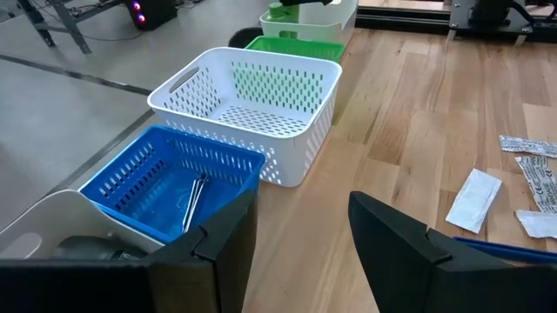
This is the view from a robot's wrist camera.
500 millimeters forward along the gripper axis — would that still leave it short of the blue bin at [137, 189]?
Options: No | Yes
No
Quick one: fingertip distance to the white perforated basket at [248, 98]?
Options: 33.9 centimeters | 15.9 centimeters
33.9 centimeters
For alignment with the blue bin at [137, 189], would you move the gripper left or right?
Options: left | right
left
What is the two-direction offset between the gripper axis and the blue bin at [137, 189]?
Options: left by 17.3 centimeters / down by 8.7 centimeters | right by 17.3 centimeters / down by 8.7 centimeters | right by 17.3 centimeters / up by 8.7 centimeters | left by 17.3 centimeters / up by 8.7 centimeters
left by 17.3 centimeters / down by 8.7 centimeters
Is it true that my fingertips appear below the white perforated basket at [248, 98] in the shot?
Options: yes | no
yes
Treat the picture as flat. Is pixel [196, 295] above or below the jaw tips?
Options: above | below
below
